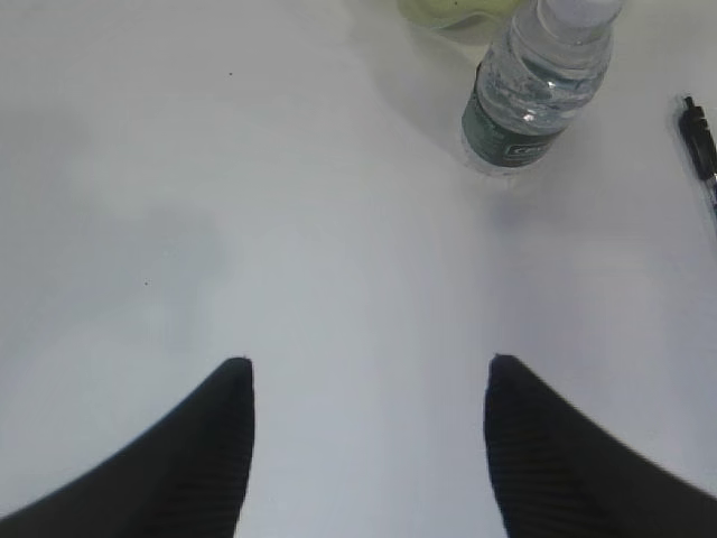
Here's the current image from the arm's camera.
In terms of distance to the camera, which is greater: the bottle @ (x=537, y=90) or point (x=10, y=50)?
point (x=10, y=50)

How far away from the viewer does point (x=238, y=461) sit in mm? No need to be exact.
roughly 105 millimetres

How far from the camera would you say point (x=448, y=304) is in mm? No need to be exact.
roughly 368 millimetres

At what distance from the camera does point (x=458, y=331) appear in mm? No need to be exact.
roughly 365 millimetres

